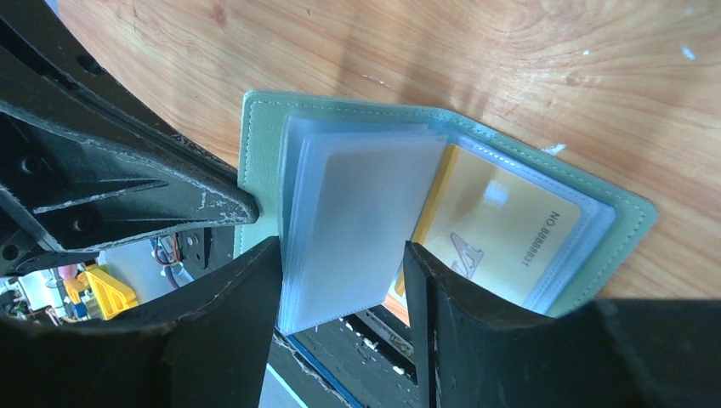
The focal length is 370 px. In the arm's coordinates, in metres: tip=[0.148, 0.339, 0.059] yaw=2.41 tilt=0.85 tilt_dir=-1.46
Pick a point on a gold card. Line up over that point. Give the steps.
Gold card: at (494, 227)
Spot straight below the gripper: (342, 246)
Gap right in the picture ≈ 0.049 m
Gap up in the picture ≈ 0.009 m
Picture right, in the arm's axes = (cos(yaw), sin(yaw)) = (cos(2.41), sin(2.41)) = (-0.744, 0.668)
Picture up, in the arm's axes = (-sin(yaw), cos(yaw)) = (-0.668, -0.744)
Move = gap right × picture right + gap up × picture up = 0.049 × (-0.744, 0.668) + 0.009 × (-0.668, -0.744) = (-0.042, 0.026) m
Target = tip + move = (0.148, 0.339) + (-0.042, 0.026) = (0.106, 0.365) m
Length of the move = √((-0.042)² + 0.026²) = 0.049 m
Already lined up (within 0.02 m)? 0.049 ≥ 0.02, so no
